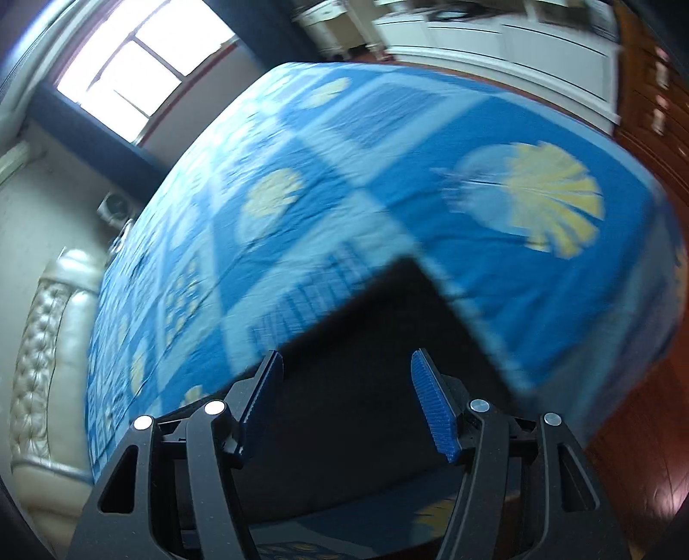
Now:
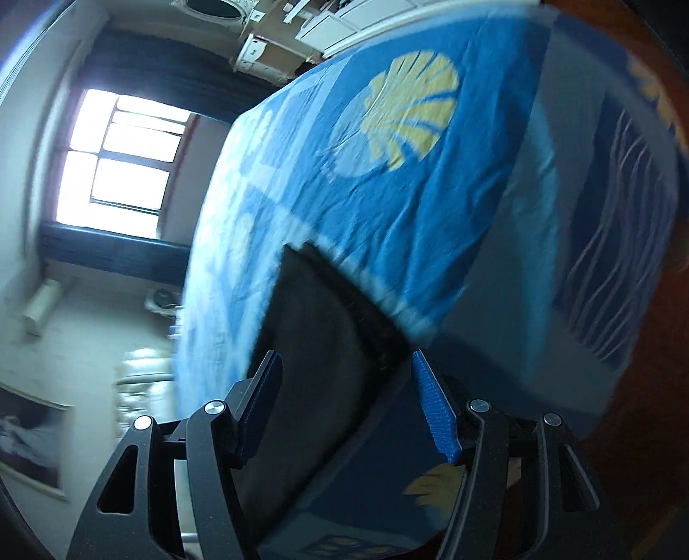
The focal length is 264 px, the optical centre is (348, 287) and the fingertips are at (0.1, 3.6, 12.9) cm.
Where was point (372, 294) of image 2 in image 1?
[485, 345]
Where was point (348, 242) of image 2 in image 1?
[471, 286]
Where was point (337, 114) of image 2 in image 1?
[468, 147]
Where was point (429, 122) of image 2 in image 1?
[575, 232]
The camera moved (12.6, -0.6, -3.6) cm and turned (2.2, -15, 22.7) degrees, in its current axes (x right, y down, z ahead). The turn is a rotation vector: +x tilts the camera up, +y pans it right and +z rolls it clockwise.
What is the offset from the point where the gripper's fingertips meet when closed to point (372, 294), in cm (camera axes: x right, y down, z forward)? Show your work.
Match in image 1: (485, 345)
Lens distortion: too large to triangulate
Depth by eye ≈ 16.4 cm
Right of the camera = (x - centre x) * depth / focal length = (372 - 348) * 16.4 / 264 = 1.5 cm
Down from the camera = (y - centre y) * depth / focal length = (294 - 287) * 16.4 / 264 = 0.4 cm
From the fingertips = (right, down, depth) - fingertips = (1.5, 0.4, 16.4) - (0.1, 3.6, 12.9) = (1.4, -3.2, 3.5) cm
Would closing now pinch that exact spot? no
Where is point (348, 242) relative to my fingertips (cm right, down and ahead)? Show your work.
Match in image 1: (471, 286)
Lens distortion: small
Corrected for the turn = (471, 286) rotated by (-2.2, 15, -22.7) degrees = (556, 226)
Parallax in x = 556 - 348 = 208 px
Pixels from centre = 556 - 348 = 208 px
Depth = (focal length * move right - pixels from centre * move ahead) / parallax = (264 * 12.6 - 208 * (-3.6)) / 208 = (3326.4 - (-748.8)) / 208 = 4075.2 / 208 = 19.6 cm
Right of the camera = (x - centre x) * depth / focal length = (348 - 348) * 19.6 / 264 = 0.0 cm
Down from the camera = (y - centre y) * depth / focal length = (242 - 287) * 19.6 / 264 = -3.3 cm
From the fingertips = (right, down, depth) - fingertips = (0.0, -3.3, 19.6) - (0.1, 3.6, 12.9) = (-0.1, -6.9, 6.7) cm
Would closing now pinch that exact spot? no
